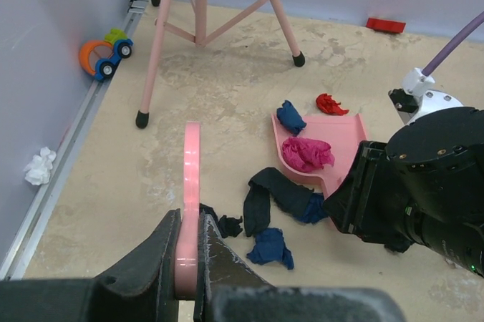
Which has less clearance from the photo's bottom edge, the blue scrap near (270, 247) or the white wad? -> the blue scrap
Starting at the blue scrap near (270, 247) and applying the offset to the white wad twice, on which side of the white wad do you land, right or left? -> left
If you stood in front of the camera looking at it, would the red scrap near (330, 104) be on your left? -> yes
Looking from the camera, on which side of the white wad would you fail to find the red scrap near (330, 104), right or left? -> left
